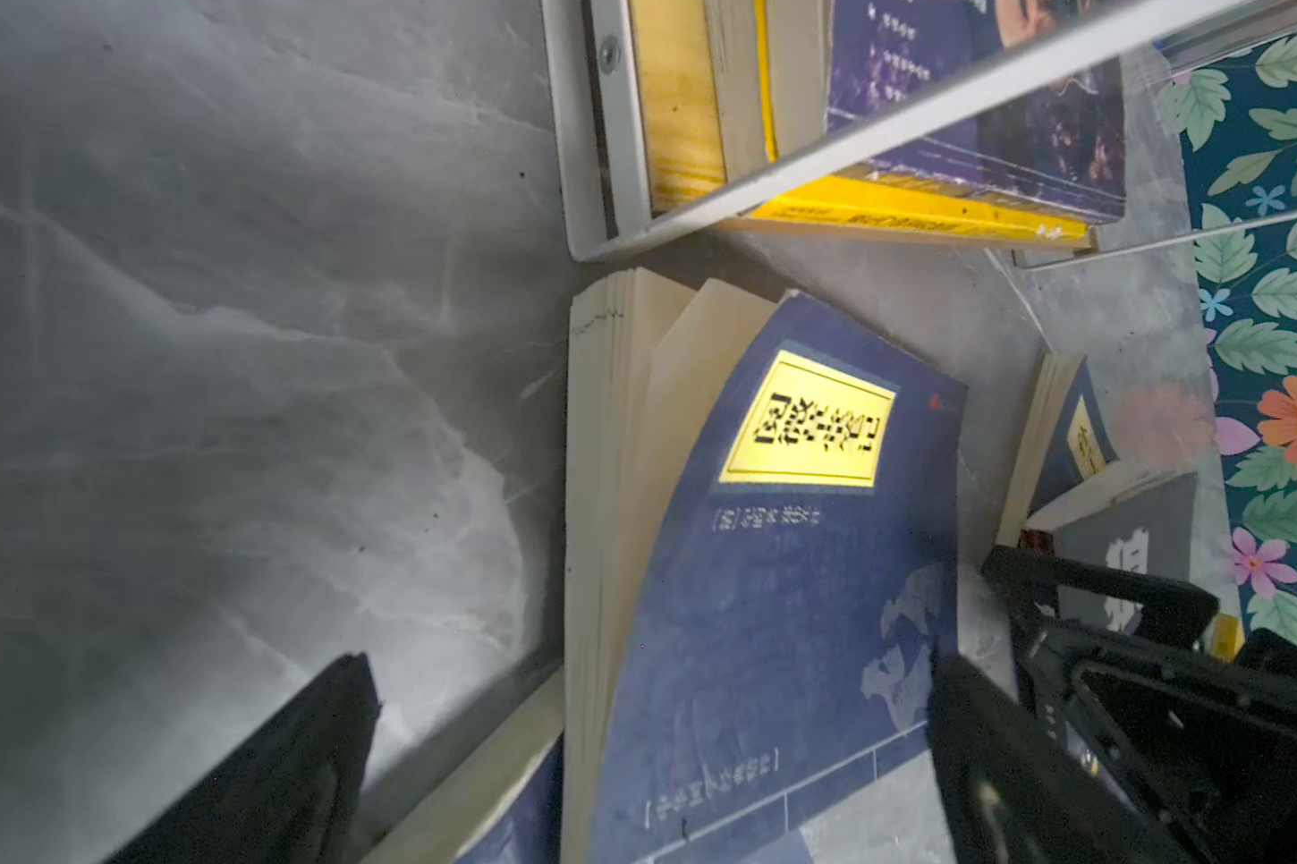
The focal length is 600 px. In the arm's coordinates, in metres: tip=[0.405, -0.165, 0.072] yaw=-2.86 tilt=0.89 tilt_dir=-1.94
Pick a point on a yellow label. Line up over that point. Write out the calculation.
Yellow label: pixel (812, 428)
Where the gripper would land: (500, 629)
Offset right in the picture ≈ 0.069 m
Offset up in the picture ≈ 0.044 m
Picture right, in the arm's axes = (cos(yaw), sin(yaw)) = (cos(-2.86), sin(-2.86)) = (-0.961, -0.278)
Picture up, in the arm's axes = (-sin(yaw), cos(yaw)) = (0.278, -0.961)
Move = offset right × picture right + offset up × picture up = 0.069 × (-0.961, -0.278) + 0.044 × (0.278, -0.961) = (-0.054, -0.061) m
New position = tip + move = (0.405, -0.165) + (-0.054, -0.061) = (0.351, -0.226) m
Distance to move = √((-0.054)² + (-0.061)²) = 0.081 m
Lined up before moving (within 0.02 m)? 0.081 ≥ 0.02, so no
